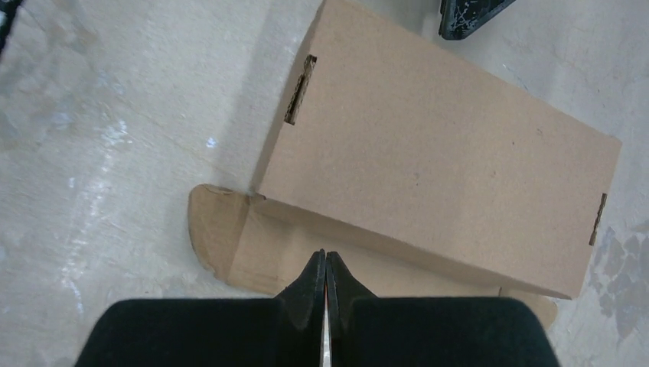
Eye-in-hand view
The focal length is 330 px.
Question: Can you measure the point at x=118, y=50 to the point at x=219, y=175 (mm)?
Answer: 78 millimeters

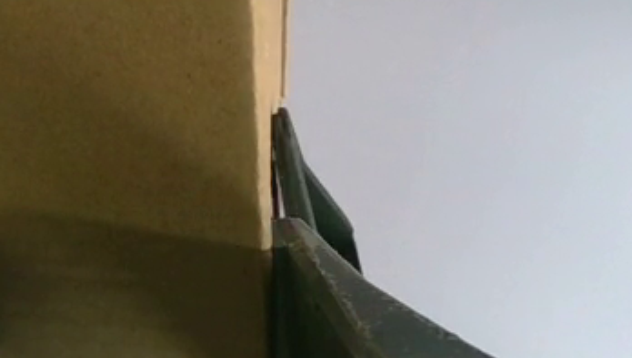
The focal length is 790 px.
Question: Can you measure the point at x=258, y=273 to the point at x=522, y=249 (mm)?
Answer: 660 millimeters

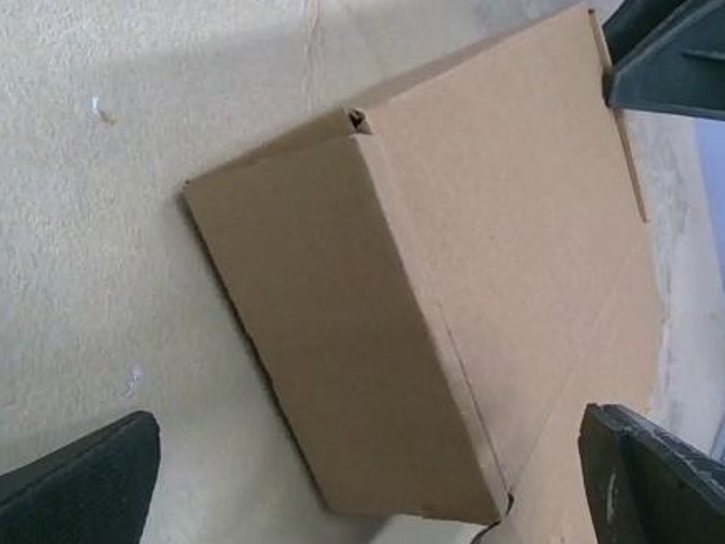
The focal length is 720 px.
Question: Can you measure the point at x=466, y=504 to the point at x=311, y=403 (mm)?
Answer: 44 millimeters

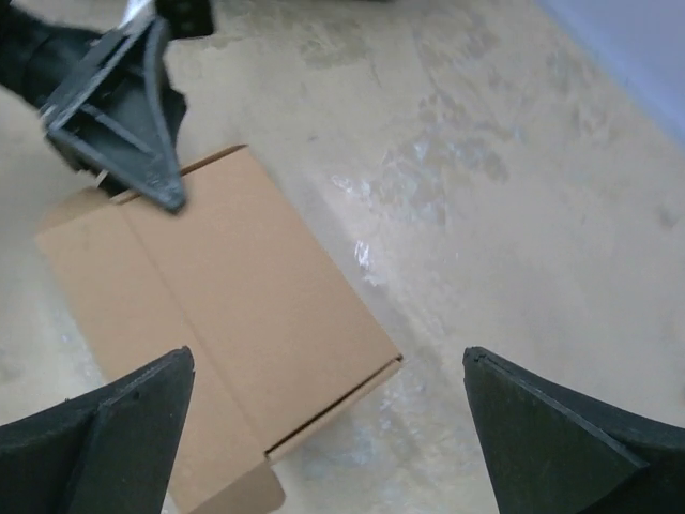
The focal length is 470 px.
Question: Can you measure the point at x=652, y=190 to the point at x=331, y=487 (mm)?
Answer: 402 millimeters

